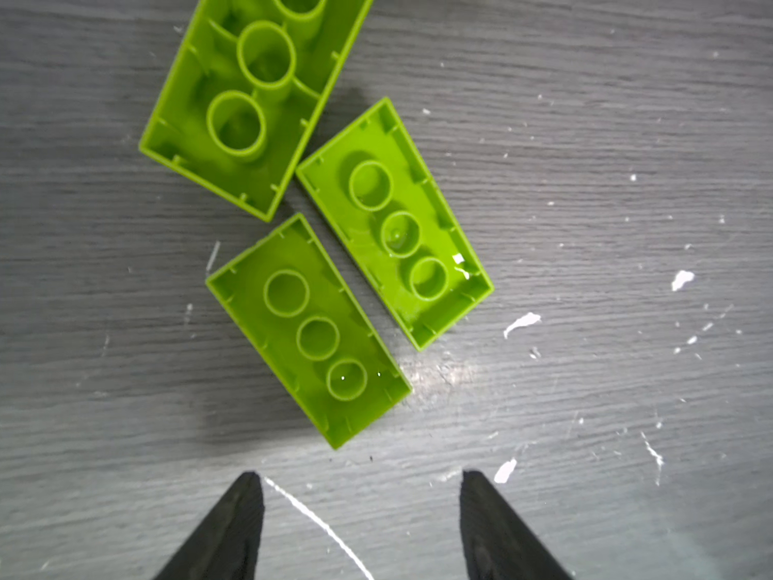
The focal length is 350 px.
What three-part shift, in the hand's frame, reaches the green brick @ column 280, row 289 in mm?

That's 21 mm left, 44 mm up and 31 mm forward.

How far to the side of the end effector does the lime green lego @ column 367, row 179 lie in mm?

Estimate: 4 mm right.

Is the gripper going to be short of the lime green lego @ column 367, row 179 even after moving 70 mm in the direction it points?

No

